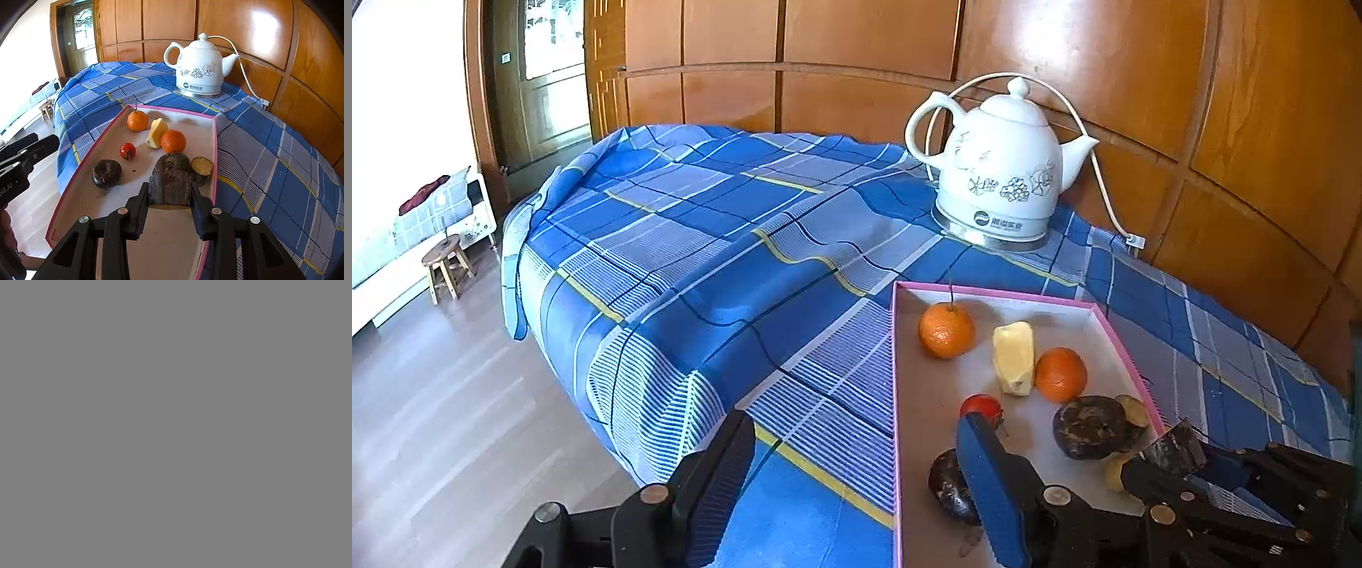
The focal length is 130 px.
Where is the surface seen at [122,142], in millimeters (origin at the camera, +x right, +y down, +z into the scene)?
(-86, -15, 232)

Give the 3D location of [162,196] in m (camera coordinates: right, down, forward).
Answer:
(-0.005, 0.033, 0.092)

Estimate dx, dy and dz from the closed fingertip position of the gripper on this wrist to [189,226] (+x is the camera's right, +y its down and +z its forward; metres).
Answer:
(0.023, 0.056, 0.013)

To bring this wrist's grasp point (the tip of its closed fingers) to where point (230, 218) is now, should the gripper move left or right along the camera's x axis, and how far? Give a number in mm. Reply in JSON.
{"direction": "right", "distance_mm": 36}

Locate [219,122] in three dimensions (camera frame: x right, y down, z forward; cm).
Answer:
(11.0, -6.1, 26.9)

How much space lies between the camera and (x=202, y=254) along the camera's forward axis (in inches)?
3.93

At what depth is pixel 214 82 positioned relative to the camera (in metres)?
0.322

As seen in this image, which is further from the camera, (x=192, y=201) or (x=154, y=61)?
(x=154, y=61)

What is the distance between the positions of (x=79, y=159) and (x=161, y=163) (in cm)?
15.9

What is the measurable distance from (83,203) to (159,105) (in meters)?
0.277

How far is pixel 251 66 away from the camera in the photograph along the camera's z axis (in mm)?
329

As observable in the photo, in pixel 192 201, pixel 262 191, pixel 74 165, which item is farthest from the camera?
pixel 74 165

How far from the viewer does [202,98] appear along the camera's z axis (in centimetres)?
35.6

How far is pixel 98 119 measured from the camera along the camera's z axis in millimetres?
275

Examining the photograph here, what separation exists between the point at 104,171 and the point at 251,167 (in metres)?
0.240

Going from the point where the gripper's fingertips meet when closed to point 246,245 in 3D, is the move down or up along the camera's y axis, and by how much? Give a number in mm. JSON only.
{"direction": "down", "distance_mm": 18}

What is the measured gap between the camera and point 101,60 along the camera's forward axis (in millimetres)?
1115

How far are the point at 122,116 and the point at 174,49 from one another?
1.692ft

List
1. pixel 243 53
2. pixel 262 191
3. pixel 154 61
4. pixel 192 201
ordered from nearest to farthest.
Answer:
1. pixel 192 201
2. pixel 262 191
3. pixel 243 53
4. pixel 154 61

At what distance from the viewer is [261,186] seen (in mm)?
181

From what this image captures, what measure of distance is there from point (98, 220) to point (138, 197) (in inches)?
1.36

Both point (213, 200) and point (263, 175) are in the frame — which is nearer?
point (213, 200)

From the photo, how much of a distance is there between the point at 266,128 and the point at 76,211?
0.445 meters

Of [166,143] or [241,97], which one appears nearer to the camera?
[166,143]

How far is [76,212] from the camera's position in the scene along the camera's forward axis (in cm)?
14.1

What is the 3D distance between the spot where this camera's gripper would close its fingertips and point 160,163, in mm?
50

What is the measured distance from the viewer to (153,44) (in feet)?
1.854
